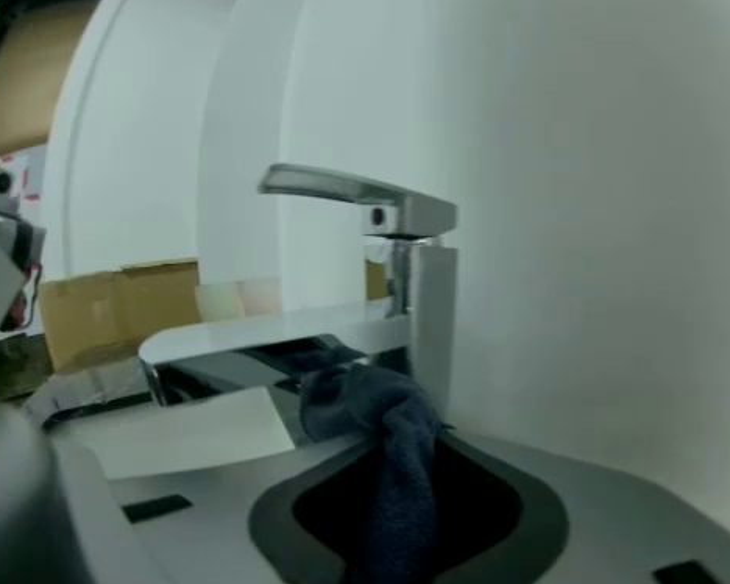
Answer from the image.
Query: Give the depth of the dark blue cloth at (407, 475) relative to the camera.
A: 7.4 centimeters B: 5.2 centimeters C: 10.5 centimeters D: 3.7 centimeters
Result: A: 7.4 centimeters
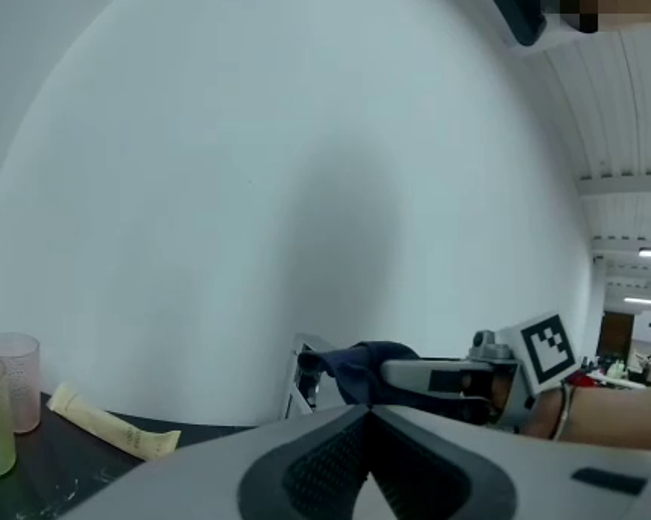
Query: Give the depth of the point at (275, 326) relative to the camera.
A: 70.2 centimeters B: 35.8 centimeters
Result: B: 35.8 centimeters
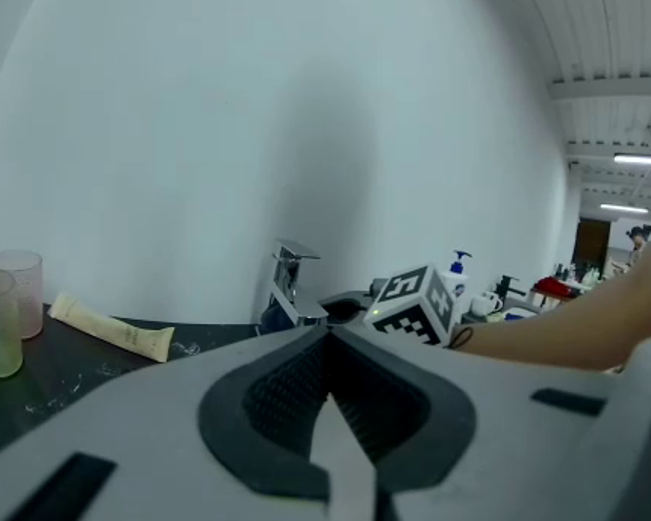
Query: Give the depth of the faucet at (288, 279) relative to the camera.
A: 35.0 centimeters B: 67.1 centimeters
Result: A: 35.0 centimeters
